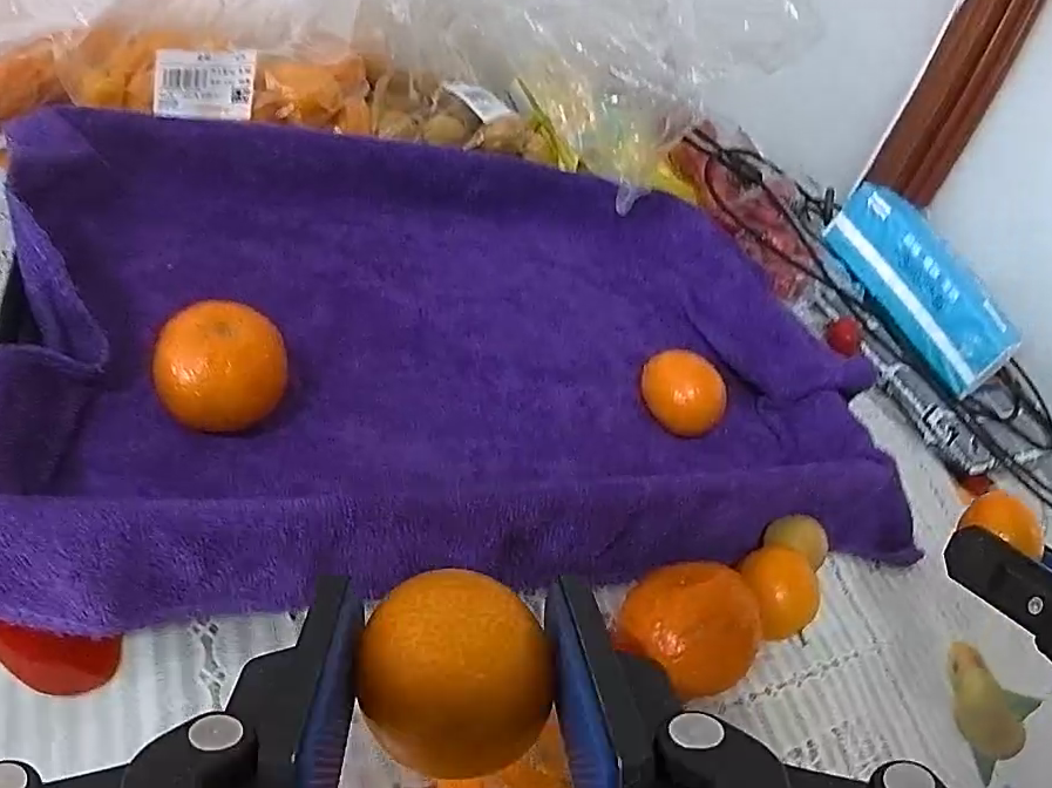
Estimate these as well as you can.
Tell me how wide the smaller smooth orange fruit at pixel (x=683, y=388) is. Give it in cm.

Best guess: 3.7 cm.

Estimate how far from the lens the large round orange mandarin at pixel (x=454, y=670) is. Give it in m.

I'd estimate 0.098 m.

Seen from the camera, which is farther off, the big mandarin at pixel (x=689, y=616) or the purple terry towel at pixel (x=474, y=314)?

The purple terry towel is further away.

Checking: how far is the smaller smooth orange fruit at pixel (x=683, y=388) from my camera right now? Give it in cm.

27.3 cm from the camera.

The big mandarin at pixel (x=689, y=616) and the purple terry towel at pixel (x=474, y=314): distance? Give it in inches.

My estimate is 6.3 in.

